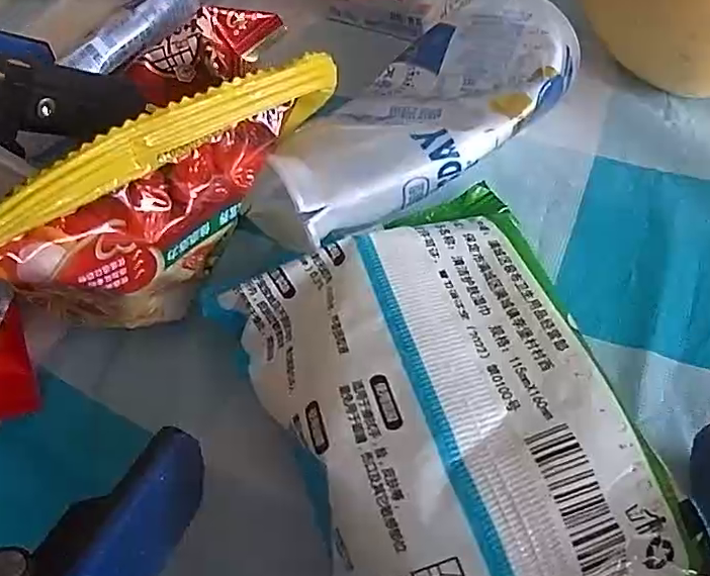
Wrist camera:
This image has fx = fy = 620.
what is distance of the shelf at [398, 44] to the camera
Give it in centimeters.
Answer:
This image doesn't seem to have a shelf in it.
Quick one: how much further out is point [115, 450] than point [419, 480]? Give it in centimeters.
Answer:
4.0 centimeters, approximately.
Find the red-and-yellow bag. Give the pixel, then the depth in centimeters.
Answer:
[135, 218], 10.7 centimeters
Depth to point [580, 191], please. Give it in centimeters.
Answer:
Point [580, 191] sits about 15.1 centimeters away.
